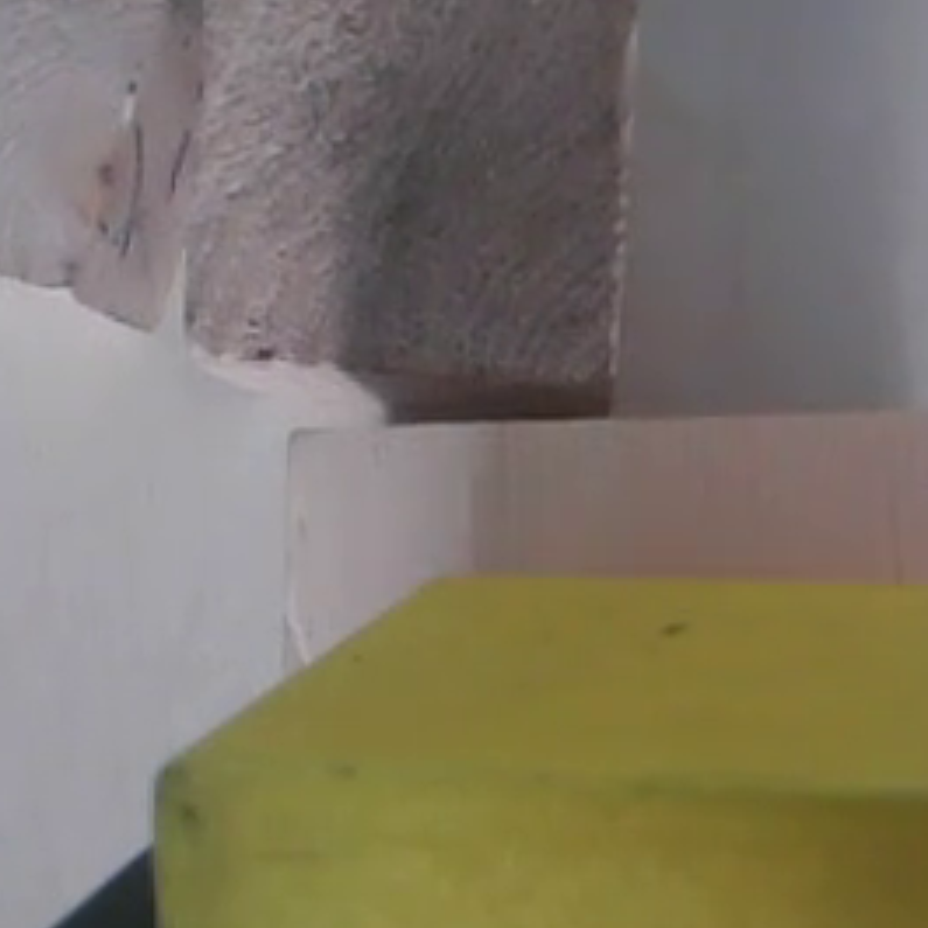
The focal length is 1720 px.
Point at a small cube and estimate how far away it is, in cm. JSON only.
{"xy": [404, 222], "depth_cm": 20.0}
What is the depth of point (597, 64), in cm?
20.4
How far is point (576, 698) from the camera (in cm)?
10.5
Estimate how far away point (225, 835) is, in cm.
8.8
